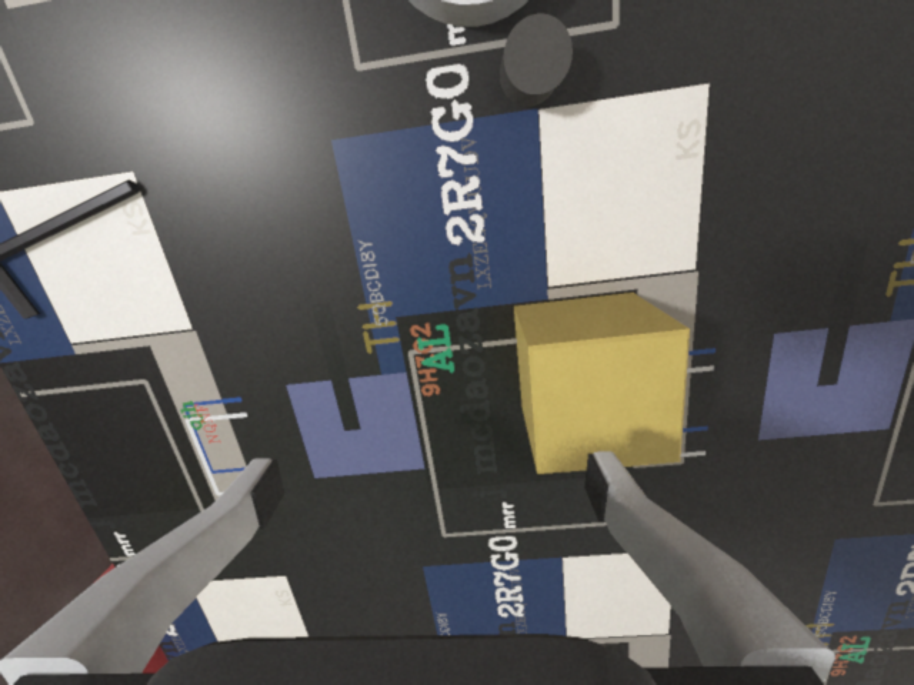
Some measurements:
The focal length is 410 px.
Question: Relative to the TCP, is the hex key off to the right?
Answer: no

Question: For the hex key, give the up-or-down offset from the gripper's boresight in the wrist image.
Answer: up: 0.060 meters

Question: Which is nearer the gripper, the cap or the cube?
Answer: the cube

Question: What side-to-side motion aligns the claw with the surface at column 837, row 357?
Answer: right: 0.180 meters

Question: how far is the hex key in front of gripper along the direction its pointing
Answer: 0.080 meters

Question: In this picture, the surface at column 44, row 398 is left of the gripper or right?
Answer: left

